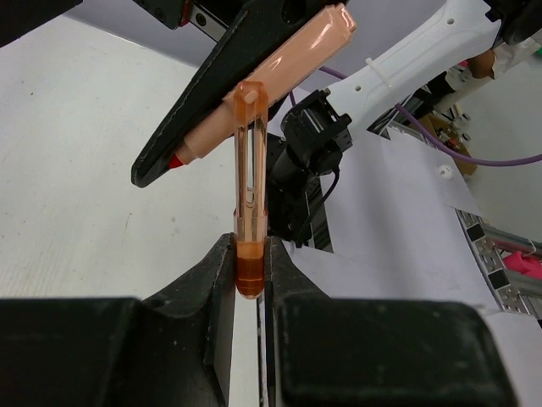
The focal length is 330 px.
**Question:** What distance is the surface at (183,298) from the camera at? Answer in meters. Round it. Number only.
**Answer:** 0.08

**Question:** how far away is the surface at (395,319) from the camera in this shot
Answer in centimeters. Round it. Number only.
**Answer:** 3

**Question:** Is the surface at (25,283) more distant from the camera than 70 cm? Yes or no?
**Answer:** no

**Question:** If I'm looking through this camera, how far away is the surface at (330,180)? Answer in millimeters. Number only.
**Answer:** 596

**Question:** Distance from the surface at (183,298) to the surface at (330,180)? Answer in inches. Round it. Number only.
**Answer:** 21

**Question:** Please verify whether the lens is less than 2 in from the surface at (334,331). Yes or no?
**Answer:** yes

